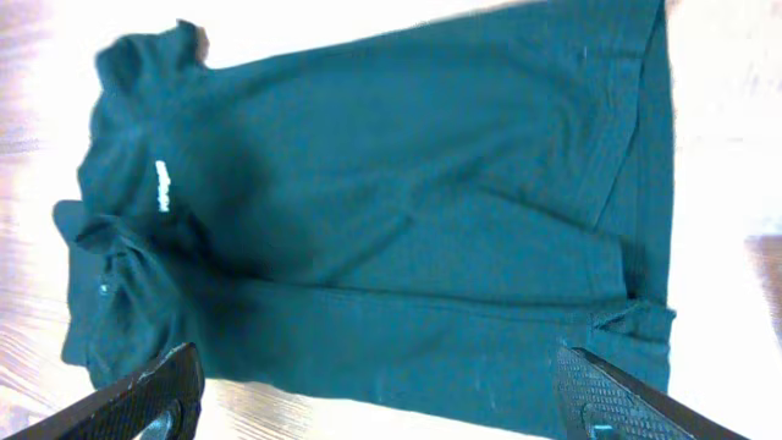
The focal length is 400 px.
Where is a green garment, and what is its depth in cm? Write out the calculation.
Location: (370, 215)
Endpoints: (364, 39), (364, 400)
Size in the image = 400 - 39 = 361 px
Physical size: about 30.0 cm
Distance = focal length * physical size / size in the image = 400 * 30.0 / 361 = 33.2 cm
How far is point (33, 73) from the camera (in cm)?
50.8
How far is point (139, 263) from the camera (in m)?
0.413
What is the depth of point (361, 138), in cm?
33.1
